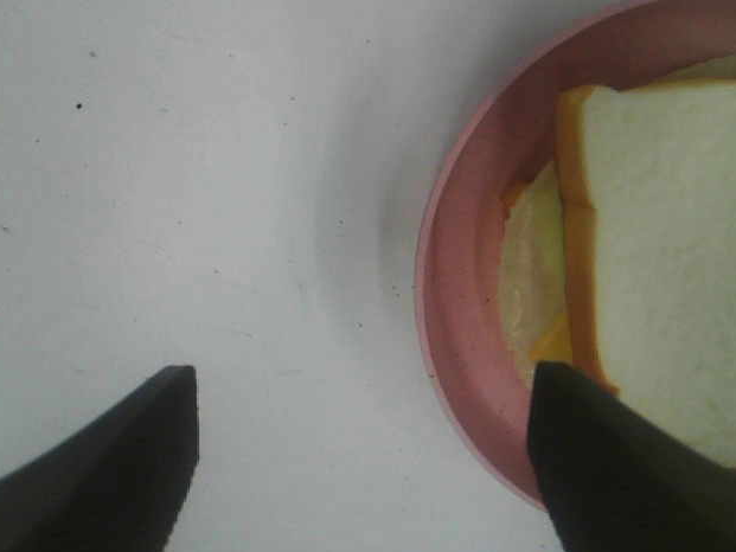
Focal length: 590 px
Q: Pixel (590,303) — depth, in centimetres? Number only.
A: 20.0
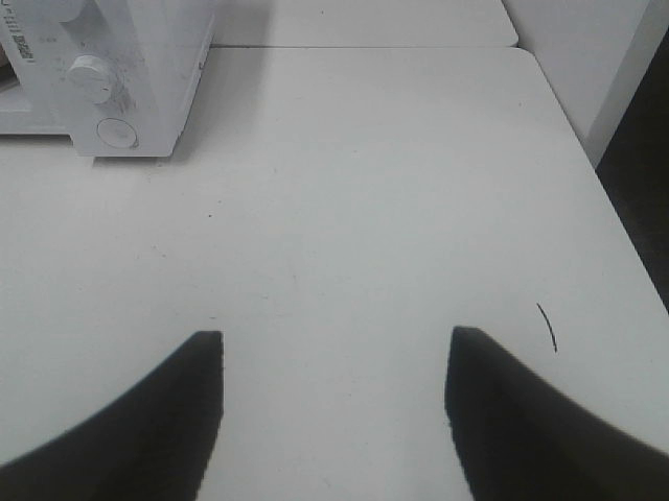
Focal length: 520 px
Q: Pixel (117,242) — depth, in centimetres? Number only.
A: 47.0
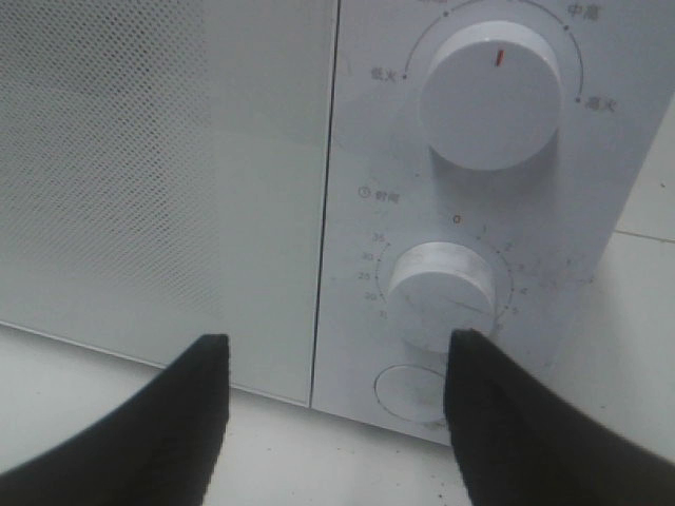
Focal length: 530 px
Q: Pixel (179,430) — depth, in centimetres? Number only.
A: 8.6
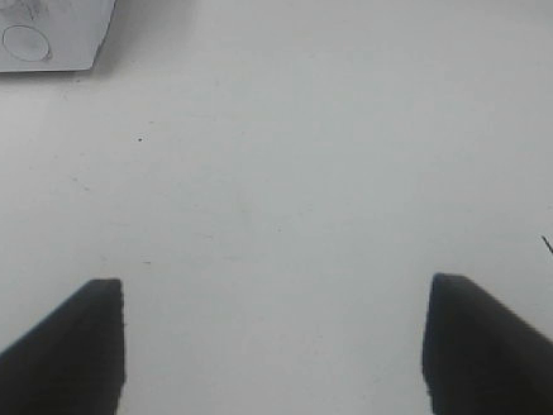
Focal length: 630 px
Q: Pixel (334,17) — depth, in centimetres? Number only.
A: 58.0
